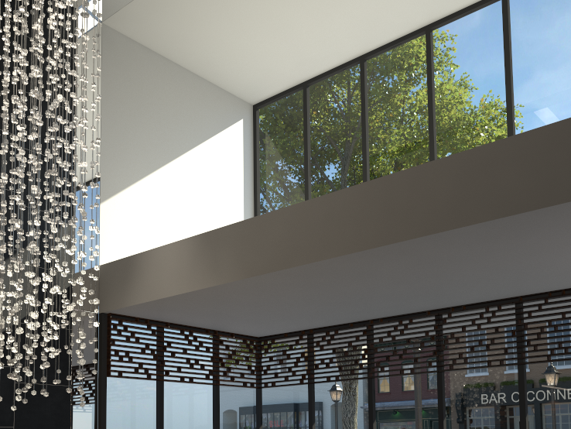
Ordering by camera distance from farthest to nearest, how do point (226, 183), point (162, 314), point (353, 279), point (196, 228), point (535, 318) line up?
point (226, 183)
point (196, 228)
point (162, 314)
point (535, 318)
point (353, 279)

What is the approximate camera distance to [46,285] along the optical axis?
534 cm

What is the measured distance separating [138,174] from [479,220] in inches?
177

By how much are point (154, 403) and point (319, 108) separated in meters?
4.12

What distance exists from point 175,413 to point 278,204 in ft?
9.96

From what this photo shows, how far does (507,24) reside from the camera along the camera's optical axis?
23.8ft

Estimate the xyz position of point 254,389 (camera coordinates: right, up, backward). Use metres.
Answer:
(-0.41, -2.17, -8.28)

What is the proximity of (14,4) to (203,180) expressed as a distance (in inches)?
102

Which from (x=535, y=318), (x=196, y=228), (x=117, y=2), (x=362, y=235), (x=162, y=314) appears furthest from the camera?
(x=196, y=228)

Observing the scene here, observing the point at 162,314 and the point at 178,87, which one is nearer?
the point at 162,314

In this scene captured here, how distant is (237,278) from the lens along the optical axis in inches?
222

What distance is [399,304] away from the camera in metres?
6.62

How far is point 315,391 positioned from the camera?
303 inches

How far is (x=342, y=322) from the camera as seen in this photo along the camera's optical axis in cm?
751

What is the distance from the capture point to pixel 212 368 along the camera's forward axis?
25.7 ft

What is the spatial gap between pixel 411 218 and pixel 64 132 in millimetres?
4053

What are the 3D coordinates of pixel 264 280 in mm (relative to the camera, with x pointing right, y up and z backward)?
(-180, -545, -5659)

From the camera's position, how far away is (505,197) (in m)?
4.23

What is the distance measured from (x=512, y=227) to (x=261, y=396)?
4.78 m

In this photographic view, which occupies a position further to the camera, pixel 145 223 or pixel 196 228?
pixel 196 228

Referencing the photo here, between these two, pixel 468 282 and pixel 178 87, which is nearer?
pixel 468 282

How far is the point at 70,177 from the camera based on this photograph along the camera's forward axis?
709 cm

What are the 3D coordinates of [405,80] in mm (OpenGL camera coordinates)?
(1344, 1442, -7979)
